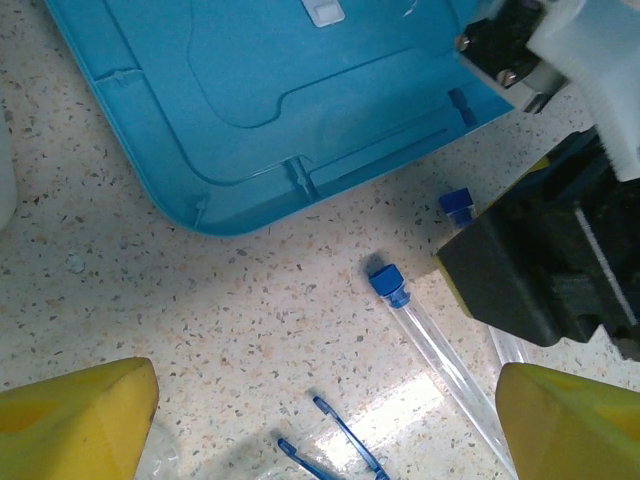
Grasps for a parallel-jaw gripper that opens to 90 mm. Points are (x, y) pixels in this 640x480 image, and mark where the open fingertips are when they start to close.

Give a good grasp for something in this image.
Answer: [[366, 260], [429, 335]]

